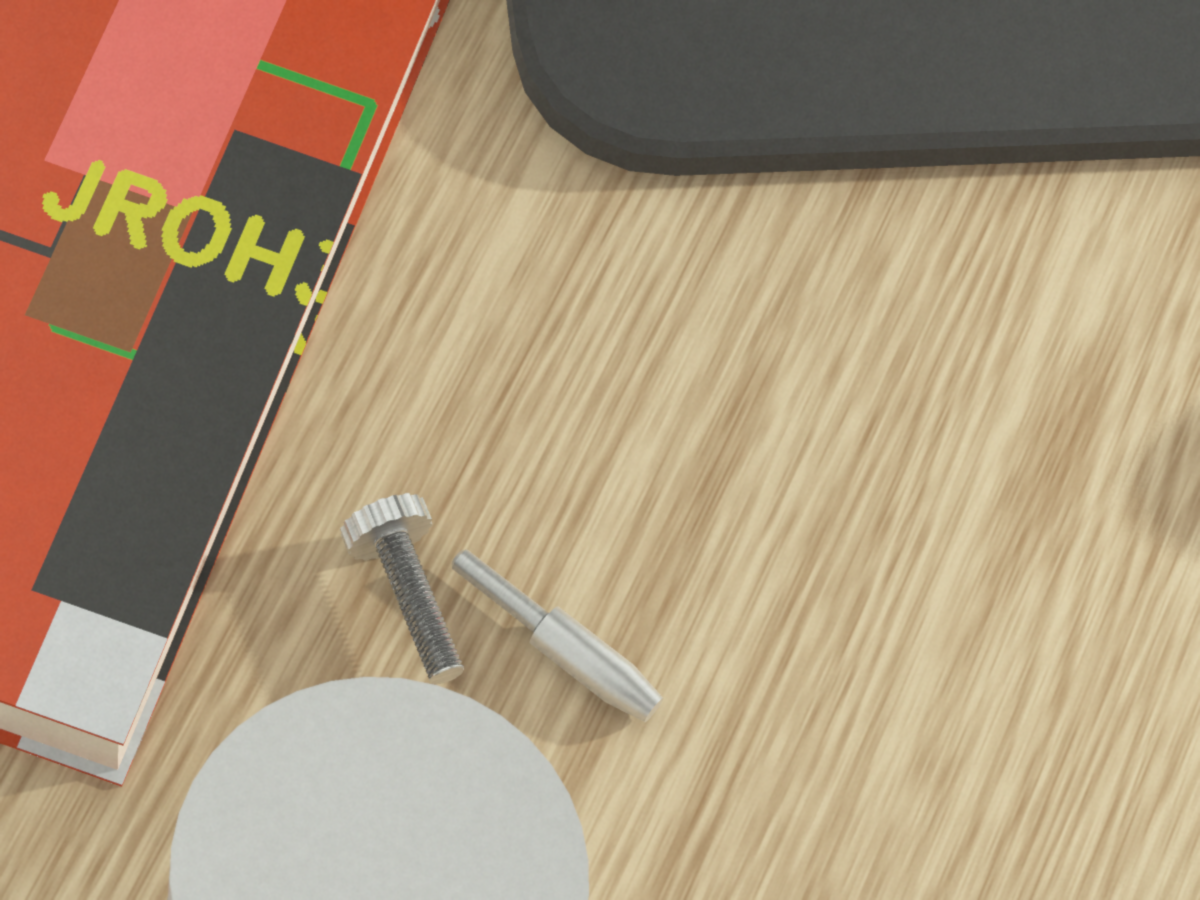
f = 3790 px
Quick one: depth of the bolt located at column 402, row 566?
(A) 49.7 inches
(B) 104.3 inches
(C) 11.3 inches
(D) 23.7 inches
(D) 23.7 inches
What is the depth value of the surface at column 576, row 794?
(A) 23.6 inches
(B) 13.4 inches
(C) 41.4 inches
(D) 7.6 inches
(A) 23.6 inches
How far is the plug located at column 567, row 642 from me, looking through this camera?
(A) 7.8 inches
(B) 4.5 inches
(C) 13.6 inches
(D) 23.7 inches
(D) 23.7 inches
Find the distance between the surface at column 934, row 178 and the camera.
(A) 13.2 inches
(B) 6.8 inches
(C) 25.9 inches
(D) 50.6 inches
(C) 25.9 inches
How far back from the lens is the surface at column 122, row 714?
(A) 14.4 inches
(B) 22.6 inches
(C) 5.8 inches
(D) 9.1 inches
(B) 22.6 inches
